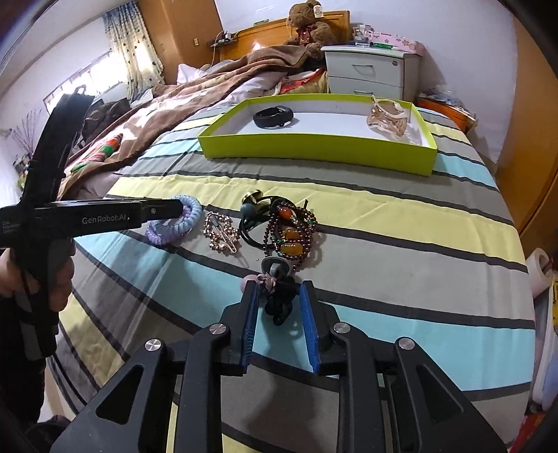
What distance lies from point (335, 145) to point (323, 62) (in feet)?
3.48

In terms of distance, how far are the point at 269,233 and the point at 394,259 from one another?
94 mm

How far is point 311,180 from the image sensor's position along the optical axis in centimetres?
19.8

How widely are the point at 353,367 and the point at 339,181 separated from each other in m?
0.17

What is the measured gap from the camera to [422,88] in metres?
0.81

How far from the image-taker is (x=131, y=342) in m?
0.12

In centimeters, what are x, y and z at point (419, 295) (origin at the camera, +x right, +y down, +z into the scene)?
(9.2, 4.0, 11.3)

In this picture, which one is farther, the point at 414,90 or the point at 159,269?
the point at 414,90

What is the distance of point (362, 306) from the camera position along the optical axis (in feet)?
0.39

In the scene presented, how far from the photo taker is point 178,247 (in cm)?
17.7

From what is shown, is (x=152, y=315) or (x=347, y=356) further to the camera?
(x=152, y=315)

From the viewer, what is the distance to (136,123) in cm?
85.7

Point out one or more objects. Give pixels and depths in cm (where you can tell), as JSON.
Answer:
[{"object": "black wristband", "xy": [274, 116], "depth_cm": 27.1}, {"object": "gold hair clip", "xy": [221, 231], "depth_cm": 17.8}, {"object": "bead bracelet", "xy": [293, 237]}, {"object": "lime-green tray", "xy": [314, 153], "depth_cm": 20.9}]

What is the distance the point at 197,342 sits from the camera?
0.218ft

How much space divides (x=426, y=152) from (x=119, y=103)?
9.195ft

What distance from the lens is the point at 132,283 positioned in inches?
6.36

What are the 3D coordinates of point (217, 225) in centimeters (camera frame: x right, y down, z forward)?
(-5.3, -0.8, 18.5)

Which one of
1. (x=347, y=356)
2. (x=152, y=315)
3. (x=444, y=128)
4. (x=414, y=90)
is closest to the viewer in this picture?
(x=347, y=356)
